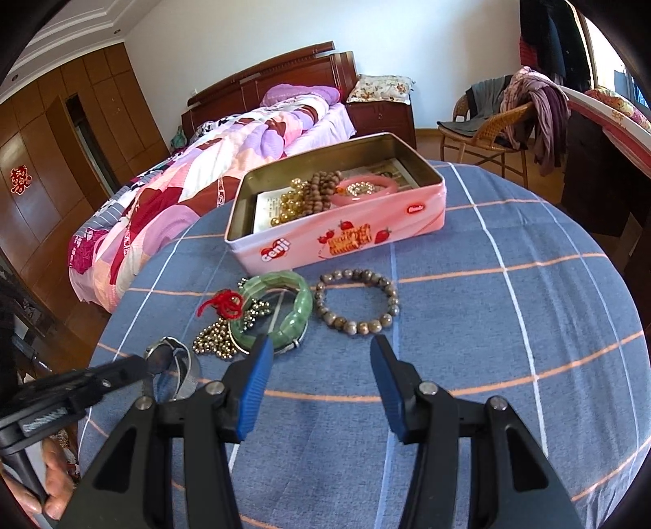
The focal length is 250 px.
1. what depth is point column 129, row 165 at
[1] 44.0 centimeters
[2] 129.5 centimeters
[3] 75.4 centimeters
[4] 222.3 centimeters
4
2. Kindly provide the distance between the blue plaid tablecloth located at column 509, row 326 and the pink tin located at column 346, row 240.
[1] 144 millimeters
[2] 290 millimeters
1
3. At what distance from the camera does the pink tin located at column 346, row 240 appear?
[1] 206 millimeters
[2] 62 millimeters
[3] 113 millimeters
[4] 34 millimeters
1
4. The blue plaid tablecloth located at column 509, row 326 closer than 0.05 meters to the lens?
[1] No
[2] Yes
1
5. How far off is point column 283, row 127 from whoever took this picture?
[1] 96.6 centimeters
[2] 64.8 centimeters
1
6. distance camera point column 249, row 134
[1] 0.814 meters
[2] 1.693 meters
1
